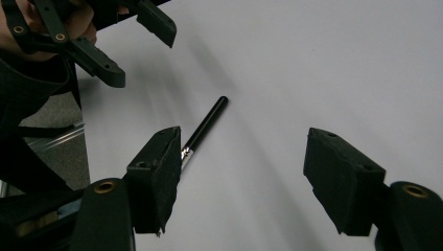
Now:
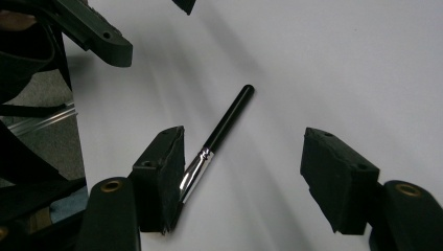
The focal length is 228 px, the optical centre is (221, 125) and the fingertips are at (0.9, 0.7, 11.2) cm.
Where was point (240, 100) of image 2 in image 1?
[216, 109]
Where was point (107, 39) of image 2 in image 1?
[107, 68]
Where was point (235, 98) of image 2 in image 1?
[212, 107]
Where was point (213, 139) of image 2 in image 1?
[193, 140]
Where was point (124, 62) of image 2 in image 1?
[120, 84]
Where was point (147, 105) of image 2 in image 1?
[142, 117]
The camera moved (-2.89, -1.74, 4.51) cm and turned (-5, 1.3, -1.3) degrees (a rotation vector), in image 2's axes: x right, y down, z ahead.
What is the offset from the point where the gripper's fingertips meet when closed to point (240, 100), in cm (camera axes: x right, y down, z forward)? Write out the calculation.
Match in image 1: (216, 109)
Lens distortion: small
With the camera's turn undone = (216, 109) rotated by (5, -1.3, 1.3) degrees = (211, 89)
Parallax in x = 211 − 240 = -29 px
Pixels from centre = 211 − 221 = -10 px
Depth = (focal length × move right − pixels from centre × move ahead) ÷ parallax = (228 × (-2.89) − (-10) × 4.51) ÷ (-29) = (-658.92 − (-45.1)) ÷ (-29) = -613.82 ÷ (-29) = 21.2 cm
Right of the camera = (x − centre x) × depth ÷ focal length = (240 − 221) × 21.2 ÷ 228 = 1.8 cm
Down from the camera = (y − centre y) × depth ÷ focal length = (100 − 125) × 21.2 ÷ 228 = -2.3 cm
From the fingertips = (right, down, depth) − fingertips = (1.8, -2.3, 21.2) − (0.9, 0.7, 11.2) = (0.9, -3.0, 10.0) cm
Would closing now pinch that exact spot? no
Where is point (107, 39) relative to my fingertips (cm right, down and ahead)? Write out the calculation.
Match in image 1: (107, 68)
Lens distortion: small
With the camera's turn undone = (107, 68) rotated by (5, -1.3, 1.3) degrees = (99, 43)
Parallax in x = 99 − 107 = -8 px, too small to triangulate
Estimated depth ≈ 11.5 cm
Right of the camera = (x − centre x) × depth ÷ focal length = (107 − 221) × 11.5 ÷ 228 = -5.8 cm
Down from the camera = (y − centre y) × depth ÷ focal length = (39 − 125) × 11.5 ÷ 228 = -4.3 cm
From the fingertips = (right, down, depth) − fingertips = (-5.8, -4.3, 11.5) − (0.9, 0.7, 11.2) = (-6.7, -5.0, 0.3) cm
Would closing now pinch that exact spot? no
